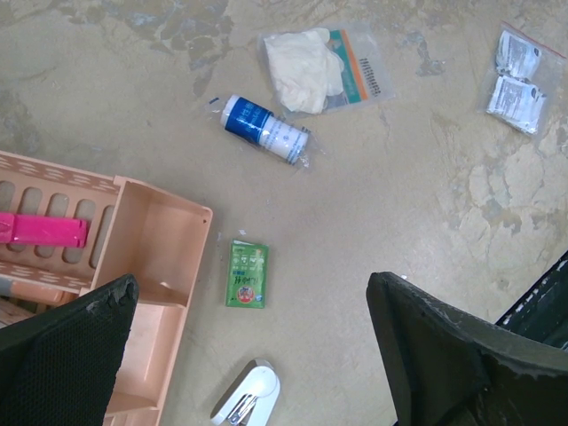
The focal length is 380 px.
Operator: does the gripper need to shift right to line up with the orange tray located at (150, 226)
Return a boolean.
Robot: False
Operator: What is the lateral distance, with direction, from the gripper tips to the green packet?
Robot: Left 0.021m
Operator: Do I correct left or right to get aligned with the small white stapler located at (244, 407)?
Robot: Left
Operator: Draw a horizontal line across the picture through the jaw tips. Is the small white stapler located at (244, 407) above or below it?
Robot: Below
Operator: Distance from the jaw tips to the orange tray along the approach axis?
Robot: 0.145m
